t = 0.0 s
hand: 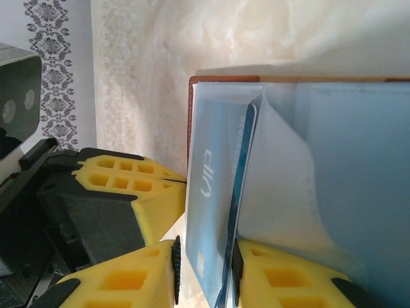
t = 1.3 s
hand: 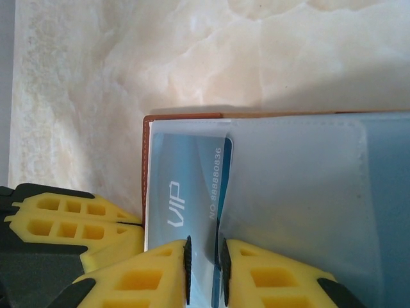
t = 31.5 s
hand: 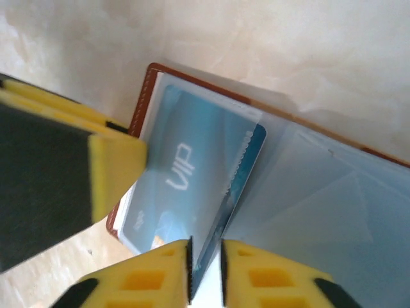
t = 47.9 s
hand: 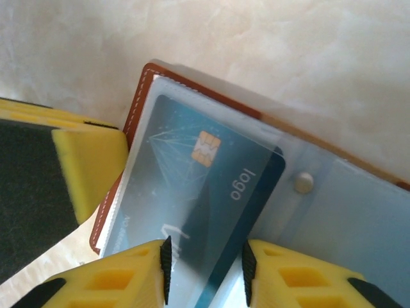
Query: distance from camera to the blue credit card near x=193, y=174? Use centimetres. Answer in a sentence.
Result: By my estimate, the blue credit card near x=193, y=174 is 9.2 cm from the camera.
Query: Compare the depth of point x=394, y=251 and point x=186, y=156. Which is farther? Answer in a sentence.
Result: Seen from the camera, of point x=394, y=251 and point x=186, y=156 the further one is point x=186, y=156.
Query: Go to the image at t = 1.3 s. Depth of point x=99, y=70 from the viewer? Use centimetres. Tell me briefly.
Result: The image puts point x=99, y=70 at a depth of 18.7 cm.
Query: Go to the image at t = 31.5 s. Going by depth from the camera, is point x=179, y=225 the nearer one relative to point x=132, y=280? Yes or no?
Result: no
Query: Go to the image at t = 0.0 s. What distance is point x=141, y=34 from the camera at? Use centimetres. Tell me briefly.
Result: The depth of point x=141, y=34 is 21.5 cm.
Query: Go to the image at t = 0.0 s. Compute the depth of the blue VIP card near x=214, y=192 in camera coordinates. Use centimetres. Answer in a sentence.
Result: Looking through the camera, the blue VIP card near x=214, y=192 is about 10.7 cm away.
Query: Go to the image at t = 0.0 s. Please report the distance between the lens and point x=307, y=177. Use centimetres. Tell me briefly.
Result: Point x=307, y=177 sits 7.0 cm from the camera.
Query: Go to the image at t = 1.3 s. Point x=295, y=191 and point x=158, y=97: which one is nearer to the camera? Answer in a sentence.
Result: Looking at point x=295, y=191 and point x=158, y=97, what sits nearer the lens is point x=295, y=191.
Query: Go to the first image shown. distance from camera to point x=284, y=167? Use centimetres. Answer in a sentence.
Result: Relative to the camera, point x=284, y=167 sits at a depth of 7.6 cm.
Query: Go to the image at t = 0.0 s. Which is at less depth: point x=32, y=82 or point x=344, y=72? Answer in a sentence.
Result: Weighing point x=32, y=82 against point x=344, y=72 for camera distance, the nearer is point x=344, y=72.
